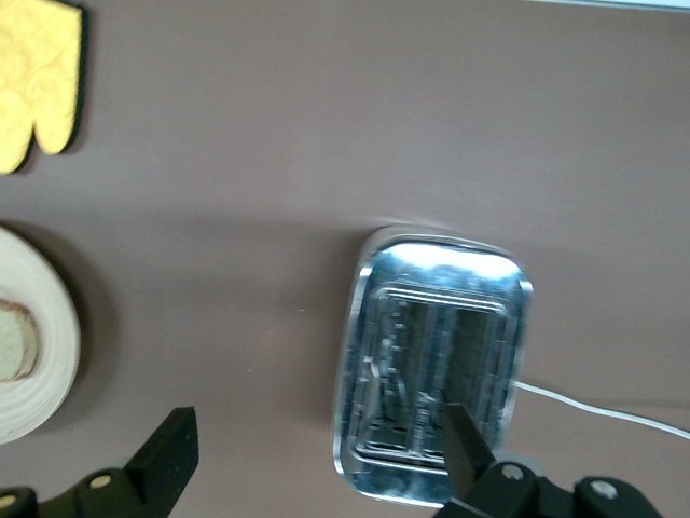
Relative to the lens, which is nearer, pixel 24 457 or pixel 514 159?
pixel 514 159

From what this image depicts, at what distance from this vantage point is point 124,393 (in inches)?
22.58

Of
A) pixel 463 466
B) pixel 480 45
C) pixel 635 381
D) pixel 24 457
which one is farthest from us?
pixel 24 457

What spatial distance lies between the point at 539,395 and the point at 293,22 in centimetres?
57.0

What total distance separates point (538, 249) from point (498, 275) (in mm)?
212

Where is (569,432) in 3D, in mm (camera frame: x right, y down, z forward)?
(299, 231, 556)

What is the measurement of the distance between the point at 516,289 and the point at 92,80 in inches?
21.84

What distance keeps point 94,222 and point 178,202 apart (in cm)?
11.8

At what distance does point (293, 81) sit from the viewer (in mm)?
512

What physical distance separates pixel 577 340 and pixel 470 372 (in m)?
0.242

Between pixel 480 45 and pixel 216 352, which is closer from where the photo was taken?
pixel 480 45

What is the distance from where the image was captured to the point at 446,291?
0.354 meters

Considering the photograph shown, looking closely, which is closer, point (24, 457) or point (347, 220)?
point (347, 220)

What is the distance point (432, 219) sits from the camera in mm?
527

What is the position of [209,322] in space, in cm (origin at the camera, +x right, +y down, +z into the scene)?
(-18.4, 8.2, 55.6)

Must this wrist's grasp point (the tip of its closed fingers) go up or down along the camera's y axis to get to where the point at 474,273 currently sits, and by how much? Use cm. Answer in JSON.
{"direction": "up", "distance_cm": 4.9}

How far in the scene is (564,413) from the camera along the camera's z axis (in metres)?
0.553

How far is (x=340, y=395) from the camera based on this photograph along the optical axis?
0.376 metres

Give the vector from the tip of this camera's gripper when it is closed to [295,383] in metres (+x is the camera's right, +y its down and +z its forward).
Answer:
(-0.059, 0.106, 0.398)

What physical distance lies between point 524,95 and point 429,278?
30.2 cm

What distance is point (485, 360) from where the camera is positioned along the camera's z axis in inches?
14.62

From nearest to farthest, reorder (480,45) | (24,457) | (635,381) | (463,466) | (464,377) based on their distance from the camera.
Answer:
(463,466) → (464,377) → (480,45) → (635,381) → (24,457)

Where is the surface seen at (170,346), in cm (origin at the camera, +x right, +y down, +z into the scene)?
(-23.9, 11.7, 56.2)

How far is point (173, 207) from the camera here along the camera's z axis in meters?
0.538

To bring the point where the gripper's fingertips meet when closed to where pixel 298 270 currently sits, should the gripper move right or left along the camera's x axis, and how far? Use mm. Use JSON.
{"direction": "left", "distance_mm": 53}

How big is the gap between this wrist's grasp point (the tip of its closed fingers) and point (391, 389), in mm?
228

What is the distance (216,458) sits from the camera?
580 millimetres
